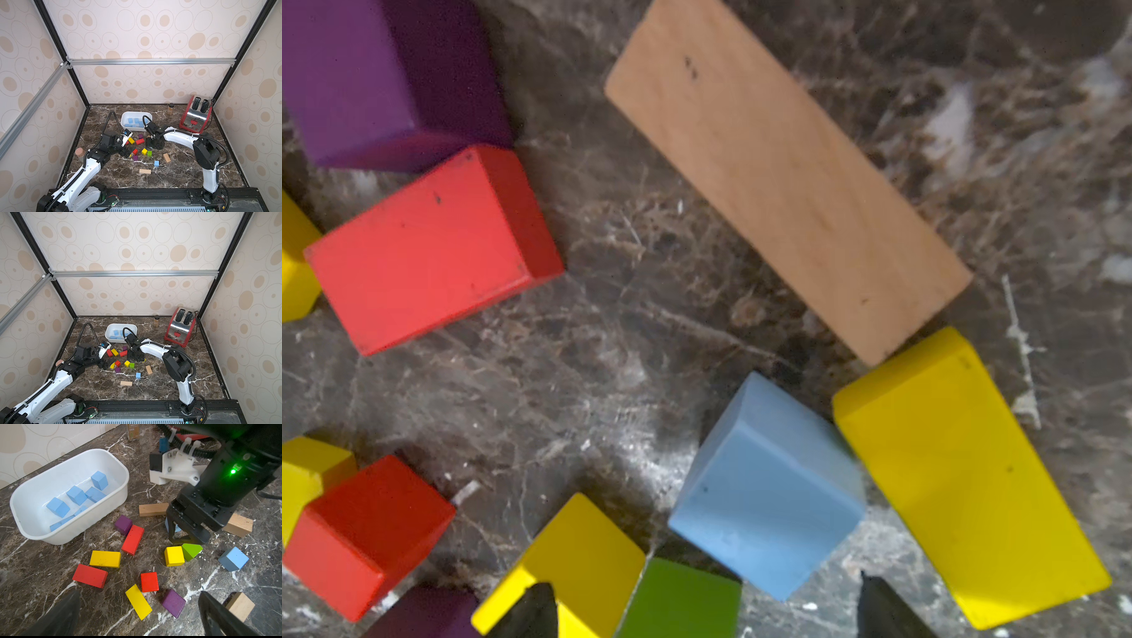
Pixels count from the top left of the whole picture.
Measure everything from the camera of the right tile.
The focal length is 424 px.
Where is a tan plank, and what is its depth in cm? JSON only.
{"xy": [786, 171], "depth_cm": 8.0}
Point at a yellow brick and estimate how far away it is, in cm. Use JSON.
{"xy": [967, 476], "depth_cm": 8.9}
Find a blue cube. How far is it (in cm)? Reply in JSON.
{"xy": [766, 491], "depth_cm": 8.3}
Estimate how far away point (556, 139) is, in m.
0.101
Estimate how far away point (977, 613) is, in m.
0.099
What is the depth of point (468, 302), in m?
0.103
